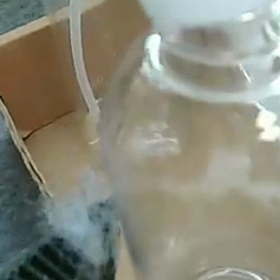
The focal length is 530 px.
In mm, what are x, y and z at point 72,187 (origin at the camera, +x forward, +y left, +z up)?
(184, 23, -16)

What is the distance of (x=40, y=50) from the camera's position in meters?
0.182

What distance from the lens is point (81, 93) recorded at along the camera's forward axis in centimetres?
20.0

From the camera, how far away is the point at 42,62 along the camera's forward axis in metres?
0.185

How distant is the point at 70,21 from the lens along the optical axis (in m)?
0.180

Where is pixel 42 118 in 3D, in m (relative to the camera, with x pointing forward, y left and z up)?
(0.199, 0.037, 0.008)

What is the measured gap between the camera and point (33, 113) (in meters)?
0.196

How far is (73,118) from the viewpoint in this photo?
0.205m

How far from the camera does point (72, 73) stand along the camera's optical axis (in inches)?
7.68

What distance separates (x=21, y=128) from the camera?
196mm

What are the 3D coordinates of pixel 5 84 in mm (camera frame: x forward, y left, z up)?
(182, 46, 19)

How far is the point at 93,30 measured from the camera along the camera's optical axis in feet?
0.604
